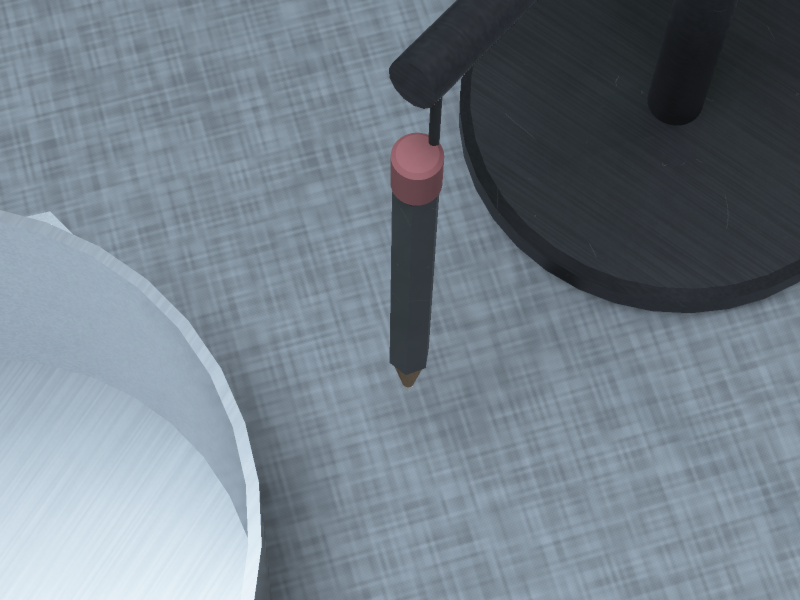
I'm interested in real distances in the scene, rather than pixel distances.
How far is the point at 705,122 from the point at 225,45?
0.152 meters

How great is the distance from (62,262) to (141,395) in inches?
2.87

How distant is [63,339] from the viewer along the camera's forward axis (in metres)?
0.498

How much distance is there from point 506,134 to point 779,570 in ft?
0.494

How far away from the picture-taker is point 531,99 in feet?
1.791

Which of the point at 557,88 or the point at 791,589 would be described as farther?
the point at 557,88

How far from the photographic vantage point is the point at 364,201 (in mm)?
547

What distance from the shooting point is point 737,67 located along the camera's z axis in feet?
1.808

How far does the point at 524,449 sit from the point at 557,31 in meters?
0.132

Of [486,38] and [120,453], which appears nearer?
[486,38]

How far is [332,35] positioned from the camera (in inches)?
22.45

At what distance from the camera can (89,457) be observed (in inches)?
20.05

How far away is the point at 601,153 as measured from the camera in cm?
53.9

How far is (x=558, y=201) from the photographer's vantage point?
53.2 cm

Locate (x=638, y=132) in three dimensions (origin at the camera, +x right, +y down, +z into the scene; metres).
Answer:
(0.072, -0.050, 0.542)

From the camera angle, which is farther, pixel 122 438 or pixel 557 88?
pixel 557 88

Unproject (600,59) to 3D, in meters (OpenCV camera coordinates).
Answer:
(0.061, -0.074, 0.552)
